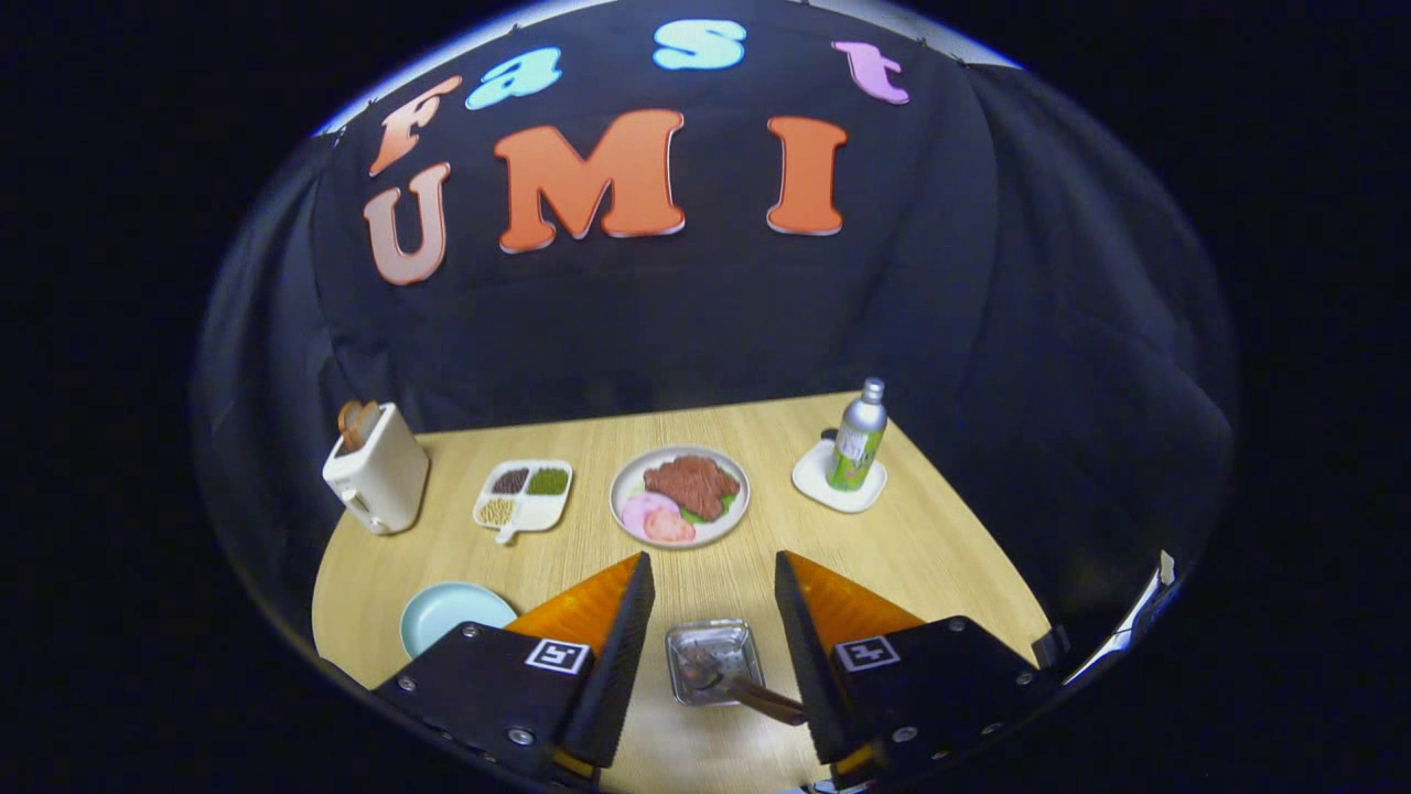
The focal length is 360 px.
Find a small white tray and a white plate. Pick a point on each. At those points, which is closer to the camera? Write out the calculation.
Small white tray: pixel (536, 514), depth ≈ 48.8 cm
White plate: pixel (629, 483), depth ≈ 55.4 cm
Comparison: 48.8 < 55.4
Closer to the camera: small white tray
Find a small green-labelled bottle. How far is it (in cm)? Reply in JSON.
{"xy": [864, 417], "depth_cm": 45.8}
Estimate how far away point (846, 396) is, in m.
0.807
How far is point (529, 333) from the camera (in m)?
0.681
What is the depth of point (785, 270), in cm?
63.3
